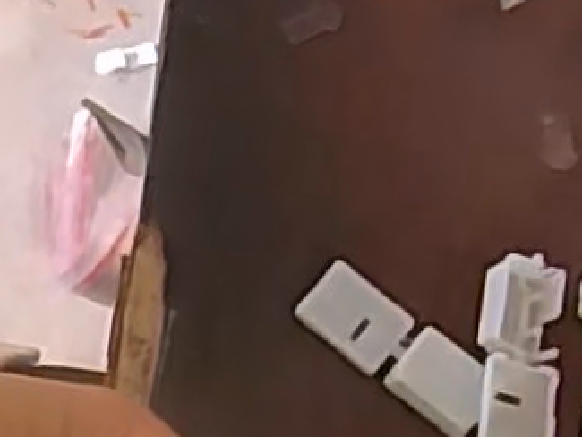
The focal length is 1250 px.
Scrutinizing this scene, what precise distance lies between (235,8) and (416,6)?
0.180 feet

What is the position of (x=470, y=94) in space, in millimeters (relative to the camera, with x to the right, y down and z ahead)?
(52, -37, 372)

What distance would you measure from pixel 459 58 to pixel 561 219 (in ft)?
0.198

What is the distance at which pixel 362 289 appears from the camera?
13.43 inches

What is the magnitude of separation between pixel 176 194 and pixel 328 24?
72 millimetres

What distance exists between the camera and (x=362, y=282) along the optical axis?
0.342 metres

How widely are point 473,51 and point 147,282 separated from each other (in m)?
0.122

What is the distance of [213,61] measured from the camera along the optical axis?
0.364 metres

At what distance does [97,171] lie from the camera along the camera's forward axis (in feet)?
2.481

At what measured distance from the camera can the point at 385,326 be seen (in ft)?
1.110

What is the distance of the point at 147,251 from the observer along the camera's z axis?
1.118 feet

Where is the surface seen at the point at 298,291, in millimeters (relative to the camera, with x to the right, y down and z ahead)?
(2, 20, 342)

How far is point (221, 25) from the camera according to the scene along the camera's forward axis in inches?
14.48

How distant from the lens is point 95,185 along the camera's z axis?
0.752 m

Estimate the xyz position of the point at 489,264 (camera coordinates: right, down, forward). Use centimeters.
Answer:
(5.4, 1.2, 34.5)

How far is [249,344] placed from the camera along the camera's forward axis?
33.6cm
